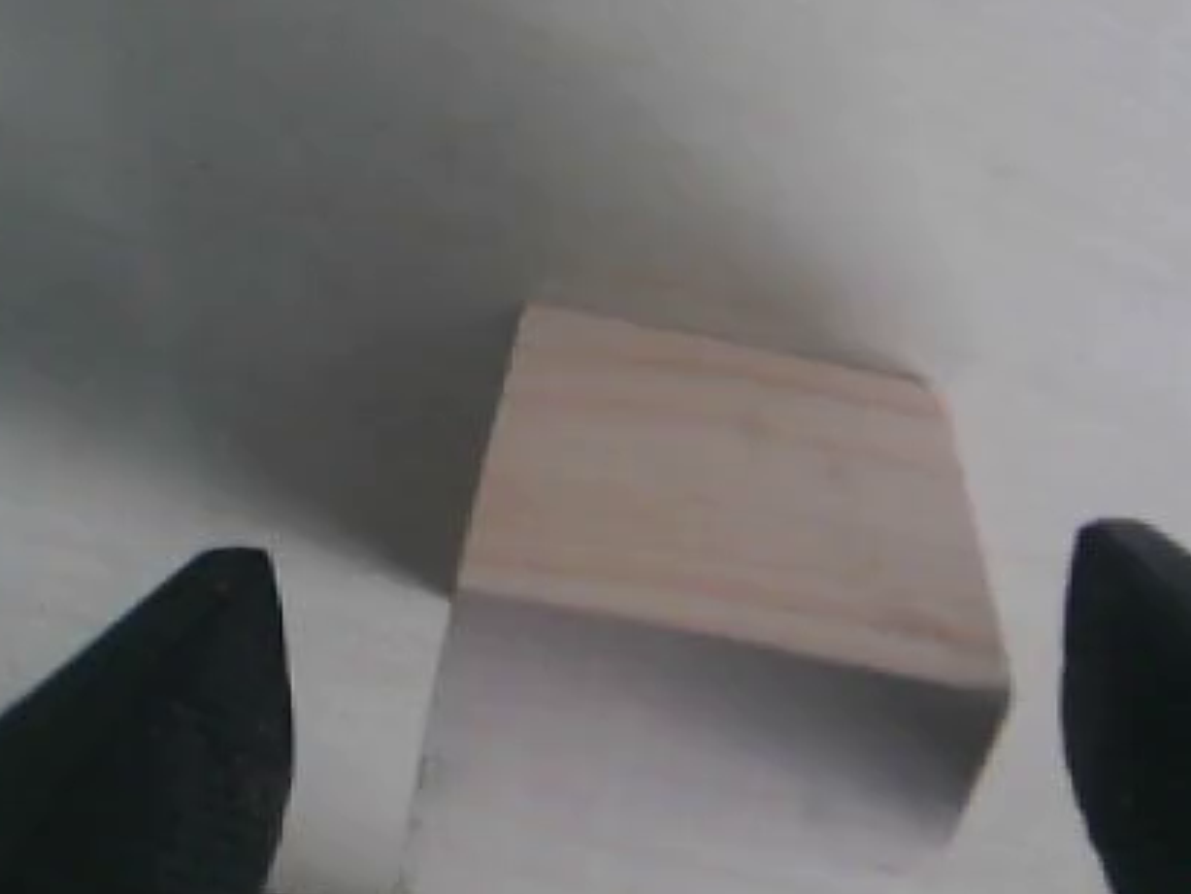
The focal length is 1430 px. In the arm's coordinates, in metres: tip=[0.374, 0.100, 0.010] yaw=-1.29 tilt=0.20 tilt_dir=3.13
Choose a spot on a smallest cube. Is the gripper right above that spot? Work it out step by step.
Smallest cube: at (729, 490)
Where the gripper would land: (669, 647)
Gap right in the image ≈ 0.004 m
Gap up in the image ≈ 0.013 m
Image right, in the arm's axes = (cos(yaw), sin(yaw)) = (cos(-1.29), sin(-1.29)) = (0.277, -0.961)
Image up, in the arm's axes = (-sin(yaw), cos(yaw)) = (0.961, 0.277)
Move = gap right * image right + gap up * image up = 0.004 * (0.277, -0.961) + 0.013 * (0.961, 0.277) = (0.014, 0.000) m
Goal = tip + move = (0.374, 0.100) + (0.014, 0.000) = (0.388, 0.100) m
Length of the move = sqrt(0.014^2 + 0.000^2) = 0.014 m
Lined up (within 0.02 m)? 0.014 < 0.02, so yes
